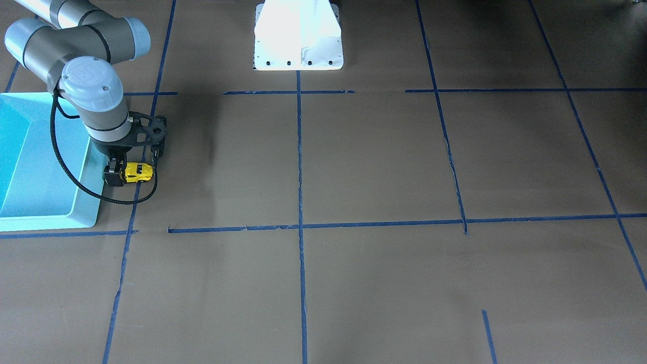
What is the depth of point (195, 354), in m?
0.717
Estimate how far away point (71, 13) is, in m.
0.641
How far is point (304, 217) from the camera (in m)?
0.840
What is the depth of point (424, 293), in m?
0.782
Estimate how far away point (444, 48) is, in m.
1.086
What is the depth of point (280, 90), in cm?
99.6
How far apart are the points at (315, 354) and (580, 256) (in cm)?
66.7
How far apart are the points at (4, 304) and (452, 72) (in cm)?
125.4
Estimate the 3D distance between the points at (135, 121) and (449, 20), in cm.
99.1
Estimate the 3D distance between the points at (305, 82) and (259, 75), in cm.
13.5
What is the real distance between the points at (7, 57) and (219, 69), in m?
0.599
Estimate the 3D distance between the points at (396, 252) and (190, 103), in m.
0.676
